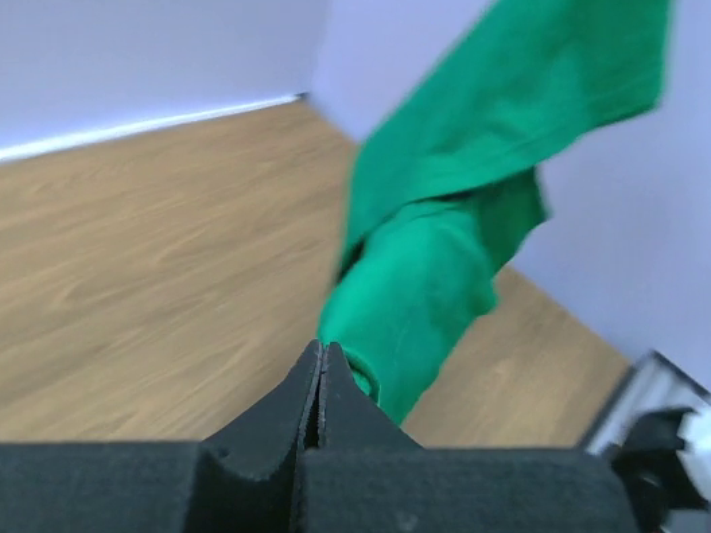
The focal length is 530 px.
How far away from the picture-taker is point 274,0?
0.82 meters

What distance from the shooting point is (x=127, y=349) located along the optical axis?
0.51 metres

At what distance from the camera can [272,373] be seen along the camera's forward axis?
54.5 centimetres

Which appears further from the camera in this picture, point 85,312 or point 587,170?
point 587,170

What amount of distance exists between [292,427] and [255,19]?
85.0cm

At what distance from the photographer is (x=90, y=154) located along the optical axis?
2.310 feet

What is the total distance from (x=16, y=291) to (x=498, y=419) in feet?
1.74

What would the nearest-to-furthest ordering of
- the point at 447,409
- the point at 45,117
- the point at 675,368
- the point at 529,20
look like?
the point at 529,20
the point at 447,409
the point at 45,117
the point at 675,368

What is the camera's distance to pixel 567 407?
0.64 meters

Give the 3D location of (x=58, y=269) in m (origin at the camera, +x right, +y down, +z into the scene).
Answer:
(-0.318, 0.004, 0.556)

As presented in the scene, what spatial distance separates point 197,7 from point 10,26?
24.2cm

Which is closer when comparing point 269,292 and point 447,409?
point 447,409

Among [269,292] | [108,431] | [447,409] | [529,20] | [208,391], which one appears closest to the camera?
[529,20]

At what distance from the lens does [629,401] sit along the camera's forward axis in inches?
26.53

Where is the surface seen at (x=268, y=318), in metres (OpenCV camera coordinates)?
(-0.099, 0.059, 0.596)

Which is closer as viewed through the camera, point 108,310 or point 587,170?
point 108,310

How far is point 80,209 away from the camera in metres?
0.63

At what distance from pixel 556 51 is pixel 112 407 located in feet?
1.47

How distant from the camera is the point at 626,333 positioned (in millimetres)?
774

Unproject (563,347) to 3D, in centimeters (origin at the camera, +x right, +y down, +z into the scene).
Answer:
(28.2, 11.1, 71.4)

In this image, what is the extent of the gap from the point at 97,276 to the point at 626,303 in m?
0.70

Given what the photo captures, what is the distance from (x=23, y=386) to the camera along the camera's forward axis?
1.492 feet

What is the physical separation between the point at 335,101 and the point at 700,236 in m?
0.63
